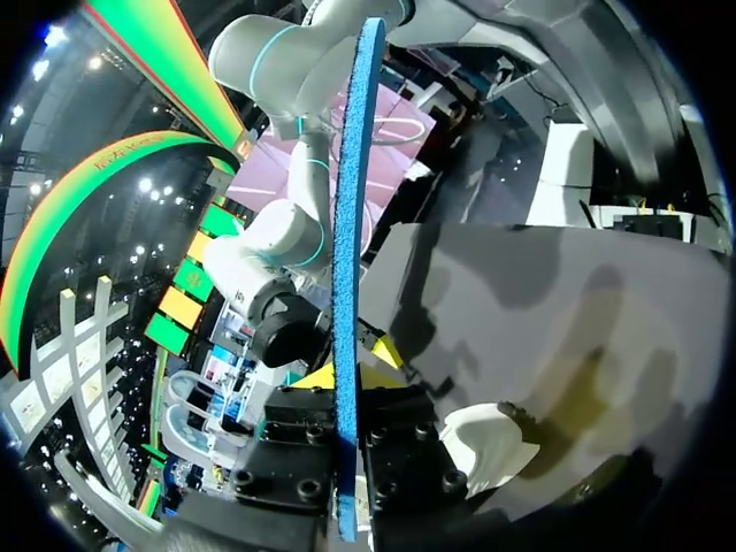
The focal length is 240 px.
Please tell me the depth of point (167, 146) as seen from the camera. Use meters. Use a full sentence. The camera sees point (167, 146) at a depth of 3.389 m.
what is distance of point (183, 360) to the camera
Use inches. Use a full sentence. Measured from the camera, point (183, 360) is 234.9 in away.
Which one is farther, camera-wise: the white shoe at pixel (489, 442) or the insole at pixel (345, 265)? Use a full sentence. Looking at the white shoe at pixel (489, 442) and the insole at pixel (345, 265), the one further back is the white shoe.
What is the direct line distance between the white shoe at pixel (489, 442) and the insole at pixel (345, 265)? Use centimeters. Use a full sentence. The 3D distance between the white shoe at pixel (489, 442) and the insole at pixel (345, 265) comes to 21.0 cm.
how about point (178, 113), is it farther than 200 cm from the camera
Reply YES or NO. YES.
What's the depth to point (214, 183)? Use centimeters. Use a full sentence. The camera is separated from point (214, 183) by 634.1 cm.
